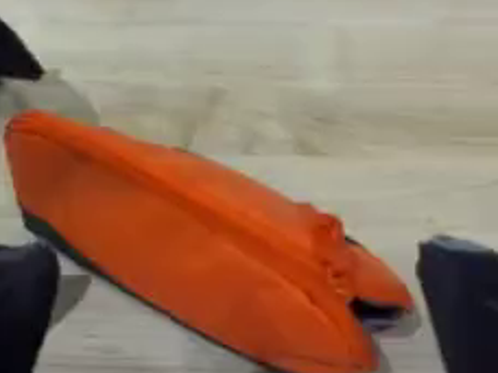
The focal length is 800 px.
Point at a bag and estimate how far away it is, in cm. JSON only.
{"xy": [230, 256], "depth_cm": 37.8}
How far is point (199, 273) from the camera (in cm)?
39.2
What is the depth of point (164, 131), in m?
0.496
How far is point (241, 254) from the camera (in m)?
0.376
